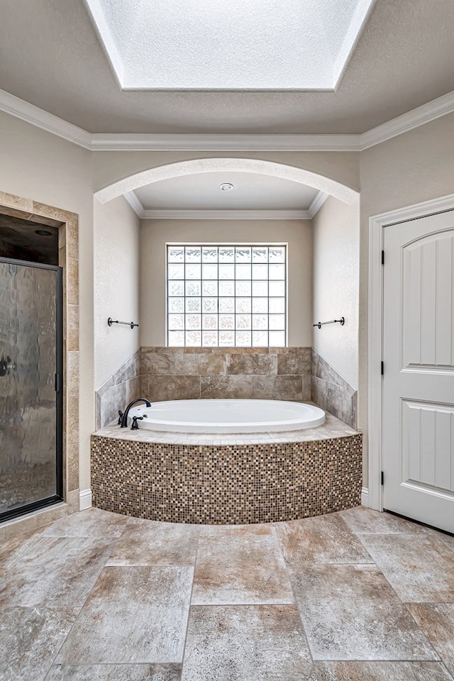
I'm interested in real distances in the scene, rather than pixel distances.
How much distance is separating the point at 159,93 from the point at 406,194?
5.48ft

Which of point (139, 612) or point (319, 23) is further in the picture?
point (319, 23)

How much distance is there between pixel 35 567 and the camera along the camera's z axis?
2.07 meters

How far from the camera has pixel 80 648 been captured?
1521mm

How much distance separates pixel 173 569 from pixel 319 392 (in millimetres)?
2343

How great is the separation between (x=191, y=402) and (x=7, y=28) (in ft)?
10.2

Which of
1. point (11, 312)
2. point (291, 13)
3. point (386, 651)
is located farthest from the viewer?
point (11, 312)

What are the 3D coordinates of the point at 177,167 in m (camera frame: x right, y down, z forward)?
(-0.36, -1.28, 2.90)

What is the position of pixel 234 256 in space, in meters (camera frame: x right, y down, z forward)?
(0.09, -0.96, 4.49)

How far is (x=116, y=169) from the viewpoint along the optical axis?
9.30 ft

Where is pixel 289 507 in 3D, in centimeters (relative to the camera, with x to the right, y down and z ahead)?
(42, 111, 260)

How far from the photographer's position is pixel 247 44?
7.19 feet

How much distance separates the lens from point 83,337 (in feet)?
9.19

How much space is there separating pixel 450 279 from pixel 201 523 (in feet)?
7.20

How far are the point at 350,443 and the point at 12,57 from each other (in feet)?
9.95

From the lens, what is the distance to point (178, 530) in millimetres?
2471

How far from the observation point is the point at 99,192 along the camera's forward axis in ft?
9.38

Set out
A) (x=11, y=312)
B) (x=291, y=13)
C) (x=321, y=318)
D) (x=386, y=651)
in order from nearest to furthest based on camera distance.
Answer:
1. (x=386, y=651)
2. (x=291, y=13)
3. (x=11, y=312)
4. (x=321, y=318)

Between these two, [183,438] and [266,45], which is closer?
[266,45]

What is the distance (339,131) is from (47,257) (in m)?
2.22

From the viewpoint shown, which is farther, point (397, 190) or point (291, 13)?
point (397, 190)

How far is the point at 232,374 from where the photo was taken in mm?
4309

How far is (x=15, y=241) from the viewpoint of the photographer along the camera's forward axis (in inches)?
102
